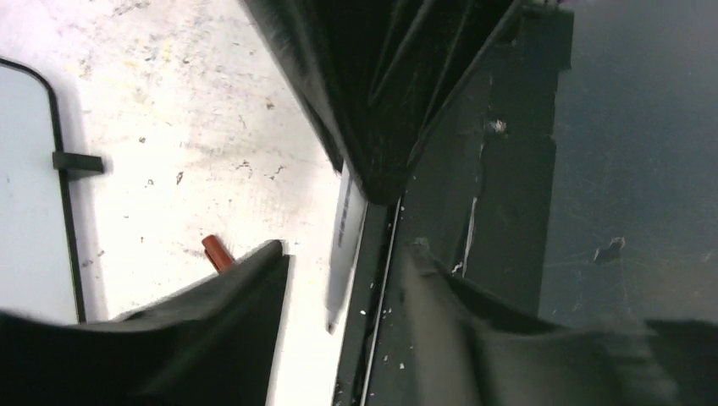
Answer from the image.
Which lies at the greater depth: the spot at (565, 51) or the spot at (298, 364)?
The spot at (565, 51)
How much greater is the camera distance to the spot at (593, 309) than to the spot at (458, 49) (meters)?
Approx. 0.22 m
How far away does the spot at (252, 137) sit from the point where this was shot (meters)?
Approx. 0.31 m
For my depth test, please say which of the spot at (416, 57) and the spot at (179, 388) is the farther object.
The spot at (416, 57)
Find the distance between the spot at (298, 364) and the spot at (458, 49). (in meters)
Approx. 0.26 m
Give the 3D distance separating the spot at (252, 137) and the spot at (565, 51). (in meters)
Approx. 0.30 m
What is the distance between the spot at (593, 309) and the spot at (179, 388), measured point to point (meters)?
Approx. 0.35 m
